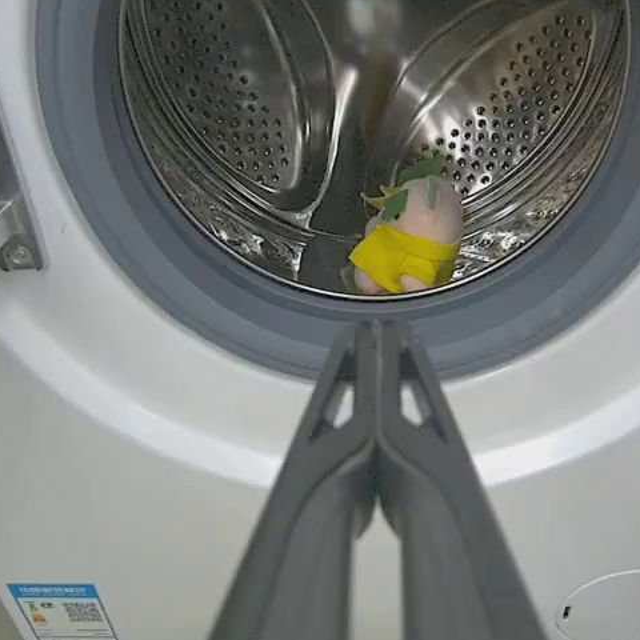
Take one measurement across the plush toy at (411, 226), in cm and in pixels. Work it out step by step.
Actual size ~ 8.1 cm
Edges: (367, 226), (462, 226)
Apparent size = 462 - 367 = 95 px
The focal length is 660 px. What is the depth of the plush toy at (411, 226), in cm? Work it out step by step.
Distance from the camera = focal length * actual size / apparent size = 660 * 8.1 / 95 = 56.3 cm
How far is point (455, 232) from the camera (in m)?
0.55
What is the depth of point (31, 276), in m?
0.38
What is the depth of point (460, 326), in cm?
42.1
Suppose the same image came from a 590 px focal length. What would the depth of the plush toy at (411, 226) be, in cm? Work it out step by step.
Distance from the camera = focal length * actual size / apparent size = 590 * 8.1 / 95 = 50.3 cm
